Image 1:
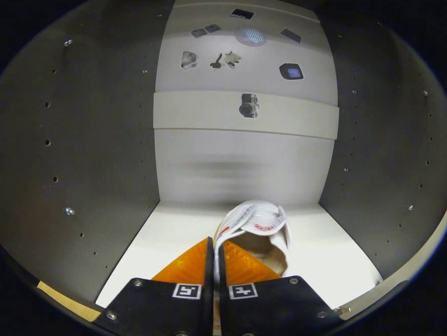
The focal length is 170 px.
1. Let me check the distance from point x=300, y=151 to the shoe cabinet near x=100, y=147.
about 11.7 inches
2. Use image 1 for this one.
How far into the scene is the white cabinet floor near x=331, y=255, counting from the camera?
about 6.6 inches
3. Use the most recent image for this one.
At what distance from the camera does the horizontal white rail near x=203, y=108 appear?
about 10.1 inches
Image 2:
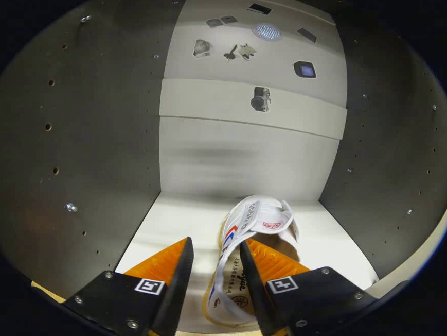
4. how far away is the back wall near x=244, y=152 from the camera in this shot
about 10.9 inches
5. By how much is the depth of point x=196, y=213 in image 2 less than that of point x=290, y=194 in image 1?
2.1 inches
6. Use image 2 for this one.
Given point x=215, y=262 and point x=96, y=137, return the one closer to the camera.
point x=96, y=137
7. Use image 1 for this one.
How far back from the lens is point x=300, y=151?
about 10.9 inches
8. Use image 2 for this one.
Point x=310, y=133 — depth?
about 10.4 inches
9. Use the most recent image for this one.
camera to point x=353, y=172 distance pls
about 9.0 inches
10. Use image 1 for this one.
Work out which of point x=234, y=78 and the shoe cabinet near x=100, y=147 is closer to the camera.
the shoe cabinet near x=100, y=147
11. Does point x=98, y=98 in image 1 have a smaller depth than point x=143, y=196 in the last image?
yes
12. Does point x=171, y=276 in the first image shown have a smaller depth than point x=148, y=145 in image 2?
yes
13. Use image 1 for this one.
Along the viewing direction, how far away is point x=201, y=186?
about 11.8 inches
